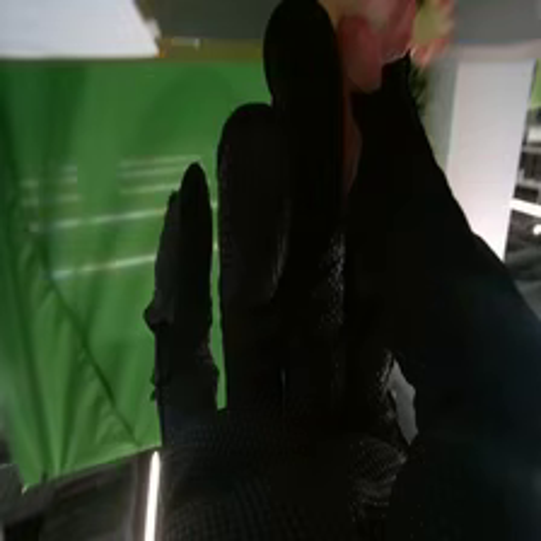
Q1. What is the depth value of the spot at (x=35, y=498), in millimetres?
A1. about 2021 millimetres

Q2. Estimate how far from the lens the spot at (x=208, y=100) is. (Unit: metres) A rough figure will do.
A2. about 1.20 metres

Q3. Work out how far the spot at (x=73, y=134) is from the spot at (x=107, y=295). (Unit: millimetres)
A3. about 404 millimetres

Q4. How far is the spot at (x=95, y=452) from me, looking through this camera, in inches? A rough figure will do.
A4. about 53 inches

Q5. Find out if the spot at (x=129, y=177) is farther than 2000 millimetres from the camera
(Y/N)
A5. N

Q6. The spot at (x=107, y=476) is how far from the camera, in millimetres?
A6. about 2045 millimetres

